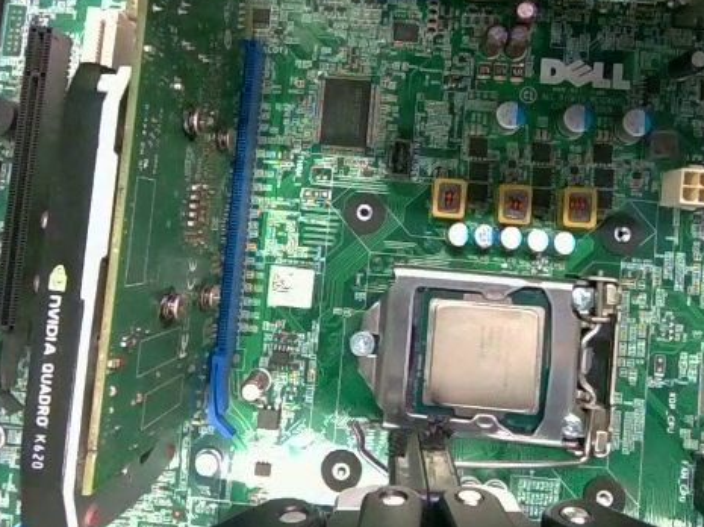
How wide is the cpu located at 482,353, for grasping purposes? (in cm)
3.1 centimeters

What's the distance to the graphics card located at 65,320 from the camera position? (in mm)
107 millimeters

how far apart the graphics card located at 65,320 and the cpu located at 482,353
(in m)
0.106 meters

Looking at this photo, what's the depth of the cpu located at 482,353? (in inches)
6.6 inches

